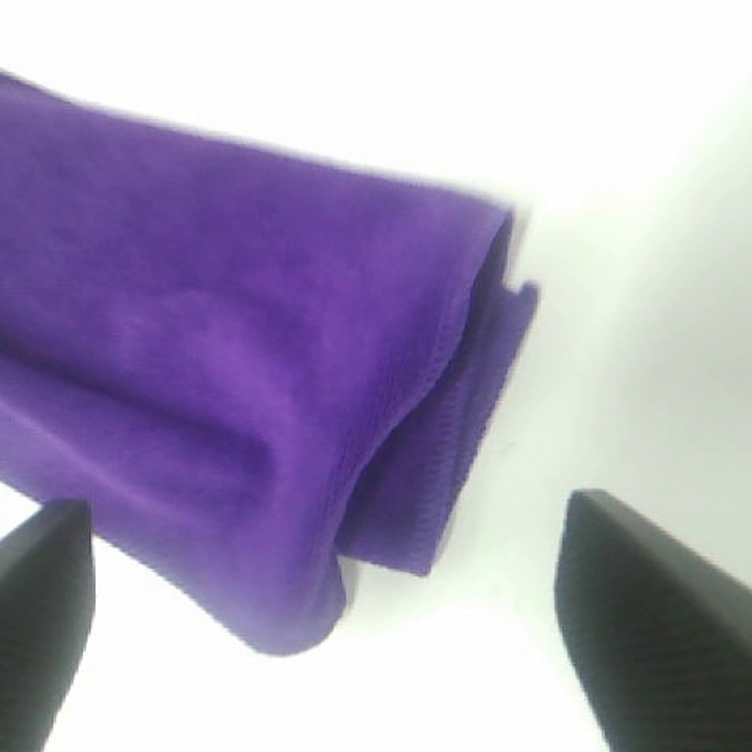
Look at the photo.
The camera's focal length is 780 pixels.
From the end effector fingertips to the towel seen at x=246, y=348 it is 108 mm.
